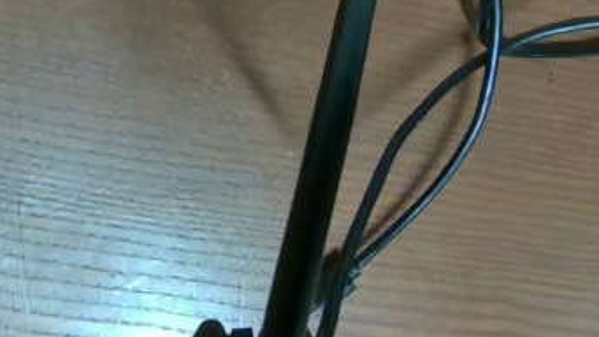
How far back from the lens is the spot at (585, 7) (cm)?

24.7

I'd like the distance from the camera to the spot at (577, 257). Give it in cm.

27.6

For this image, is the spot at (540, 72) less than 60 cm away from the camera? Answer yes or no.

yes

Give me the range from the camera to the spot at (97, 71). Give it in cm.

19.9

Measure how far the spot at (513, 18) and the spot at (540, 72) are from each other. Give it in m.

0.027

